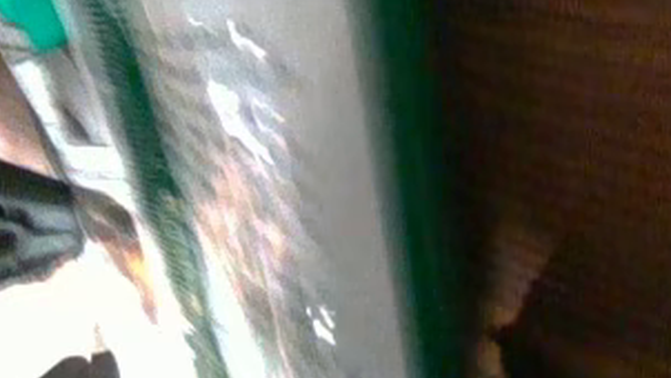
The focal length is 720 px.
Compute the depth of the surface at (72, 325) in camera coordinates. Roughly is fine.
21 centimetres.

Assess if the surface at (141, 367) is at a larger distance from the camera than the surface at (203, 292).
Yep.

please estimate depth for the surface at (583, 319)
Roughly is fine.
9 centimetres.

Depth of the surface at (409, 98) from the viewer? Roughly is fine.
9 centimetres.

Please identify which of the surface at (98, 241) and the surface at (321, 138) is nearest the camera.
The surface at (321, 138).

